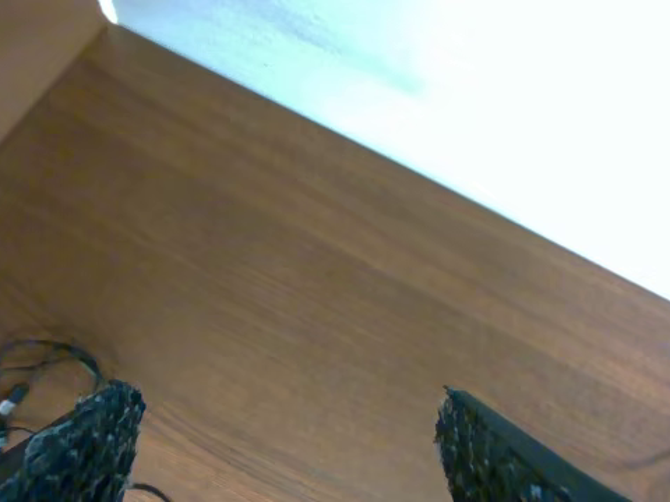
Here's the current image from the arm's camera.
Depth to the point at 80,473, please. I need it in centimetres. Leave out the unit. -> 7.0
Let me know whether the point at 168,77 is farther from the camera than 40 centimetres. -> Yes
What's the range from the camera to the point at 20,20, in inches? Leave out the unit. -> 18.0
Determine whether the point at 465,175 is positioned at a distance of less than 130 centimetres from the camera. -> Yes
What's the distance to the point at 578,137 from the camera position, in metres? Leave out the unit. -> 0.470
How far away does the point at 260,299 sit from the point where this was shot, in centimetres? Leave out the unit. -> 51.3
